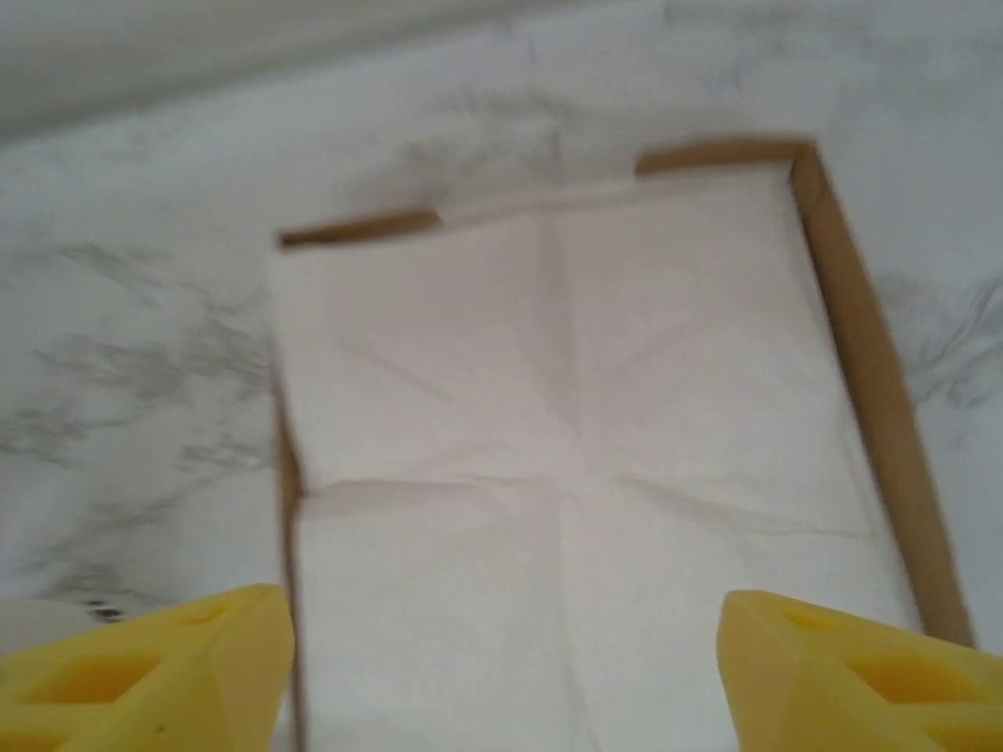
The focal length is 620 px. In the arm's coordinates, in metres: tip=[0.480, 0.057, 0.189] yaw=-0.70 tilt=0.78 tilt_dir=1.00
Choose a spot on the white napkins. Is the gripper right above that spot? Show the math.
White napkins: pixel (580, 439)
Going straight down, the gripper lands at: (551, 597)
Offset right in the picture ≈ 0.012 m
Offset up in the picture ≈ 0.054 m
Picture right, in the arm's axes = (cos(yaw), sin(yaw)) = (cos(-0.70), sin(-0.70)) = (0.765, -0.644)
Picture up, in the arm's axes = (-sin(yaw), cos(yaw)) = (0.644, 0.765)
Move = offset right × picture right + offset up × picture up = 0.012 × (0.765, -0.644) + 0.054 × (0.644, 0.765) = (0.044, 0.034) m
New position = tip + move = (0.480, 0.057) + (0.044, 0.034) = (0.524, 0.091) m
Length of the move = √(0.044² + 0.034²) = 0.056 m
Lined up (within 0.02 m)? 0.056 ≥ 0.02, so no
